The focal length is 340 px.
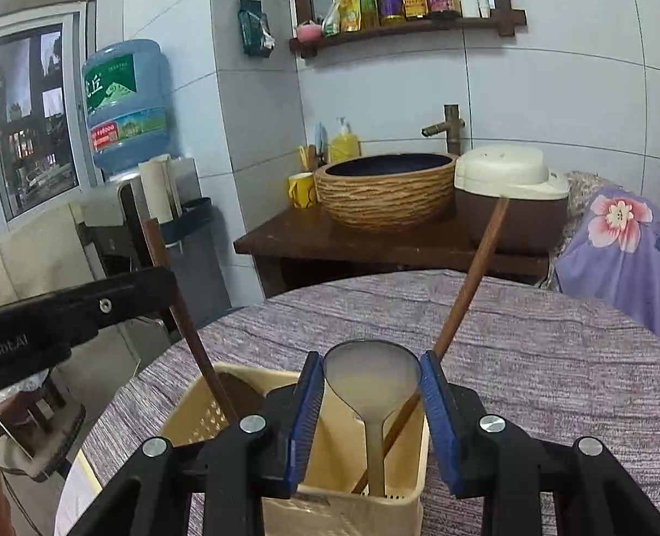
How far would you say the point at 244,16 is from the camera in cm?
76.5

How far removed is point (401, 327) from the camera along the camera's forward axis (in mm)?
450

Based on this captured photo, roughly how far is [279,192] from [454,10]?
0.789m

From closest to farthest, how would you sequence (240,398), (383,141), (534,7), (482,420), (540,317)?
(482,420), (240,398), (540,317), (534,7), (383,141)

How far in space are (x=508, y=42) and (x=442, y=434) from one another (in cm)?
108.4

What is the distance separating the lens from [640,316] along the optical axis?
0.421 m

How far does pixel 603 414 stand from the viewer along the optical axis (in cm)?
23.3

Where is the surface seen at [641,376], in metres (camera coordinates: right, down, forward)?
(0.354, 0.127, 0.246)

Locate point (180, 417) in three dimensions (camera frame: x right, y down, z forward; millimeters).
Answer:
(-91, 87, 172)

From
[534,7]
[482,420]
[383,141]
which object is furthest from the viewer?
[383,141]

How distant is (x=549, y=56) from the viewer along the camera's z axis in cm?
68.4

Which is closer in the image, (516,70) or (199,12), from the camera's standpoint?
(199,12)

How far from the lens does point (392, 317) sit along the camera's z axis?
1.557 feet

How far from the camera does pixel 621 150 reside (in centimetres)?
69.1

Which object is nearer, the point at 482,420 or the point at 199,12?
the point at 482,420

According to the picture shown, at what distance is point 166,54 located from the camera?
0.808 meters

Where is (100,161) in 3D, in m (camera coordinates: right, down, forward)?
(-0.693, -0.313, 0.792)

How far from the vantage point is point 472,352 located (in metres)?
0.375

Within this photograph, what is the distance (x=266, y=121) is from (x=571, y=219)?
35.44 inches

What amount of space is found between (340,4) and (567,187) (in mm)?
866

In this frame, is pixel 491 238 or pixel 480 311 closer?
pixel 491 238

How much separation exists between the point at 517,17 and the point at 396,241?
762 millimetres

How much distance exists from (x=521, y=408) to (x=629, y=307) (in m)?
0.394
